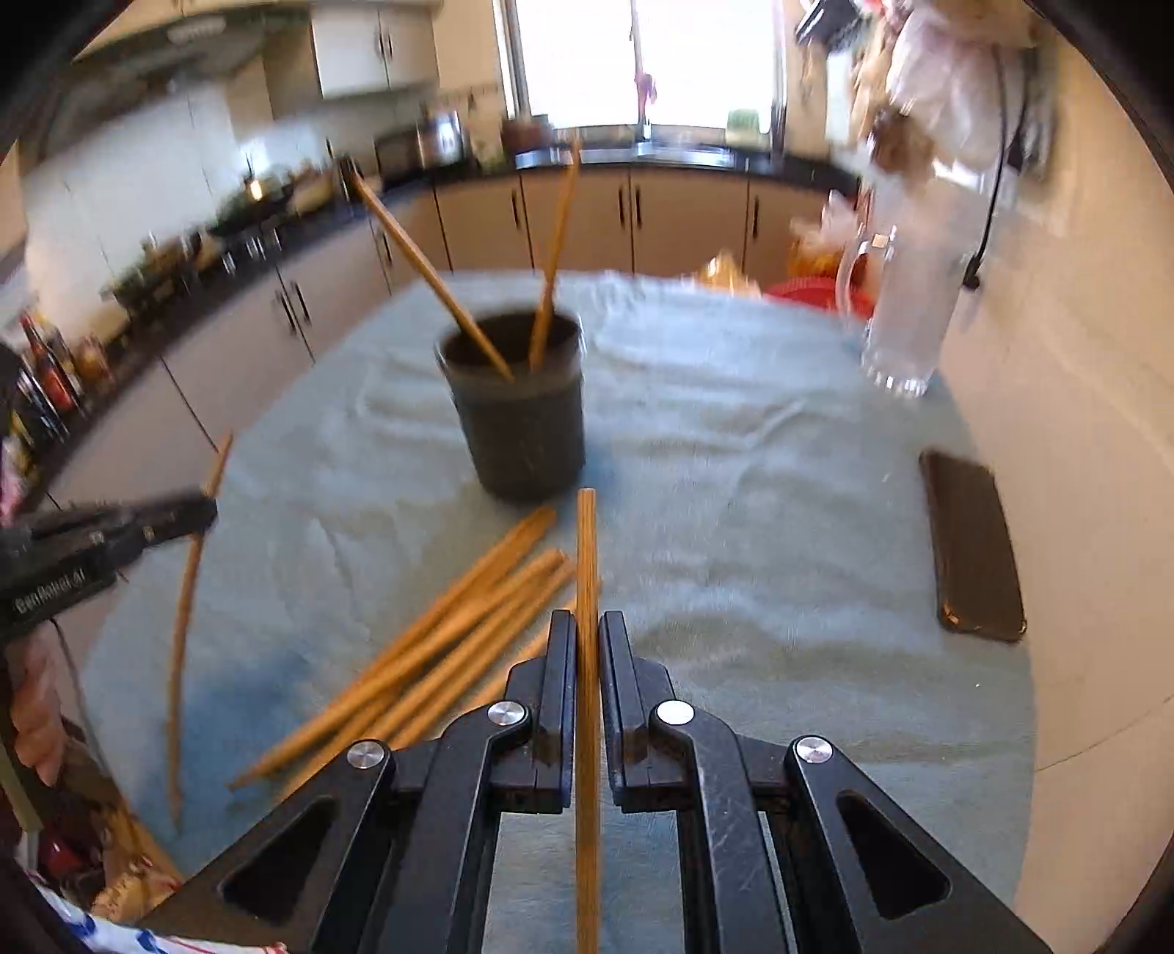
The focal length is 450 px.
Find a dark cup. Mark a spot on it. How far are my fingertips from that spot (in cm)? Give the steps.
Where the fingertips would meet: at (582, 631), depth ~ 12.9 cm
Dark cup: at (523, 428), depth ~ 24.4 cm
Ahead = object depth - fingertip depth = 24.4 - 12.9 = 11.5 cm
Right of the fingertips ~ -3.1 cm
Down from the fingertips ~ -7.9 cm
Total distance = sqrt(ahead**2 + right**2 + down**2) = sqrt(11.5**2 + (-3.1)**2 + (-7.9)**2) = 14.3 cm
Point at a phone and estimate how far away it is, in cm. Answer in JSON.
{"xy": [963, 568], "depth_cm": 21.5}
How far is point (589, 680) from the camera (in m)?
0.109
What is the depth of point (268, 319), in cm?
86.2
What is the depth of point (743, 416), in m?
0.331
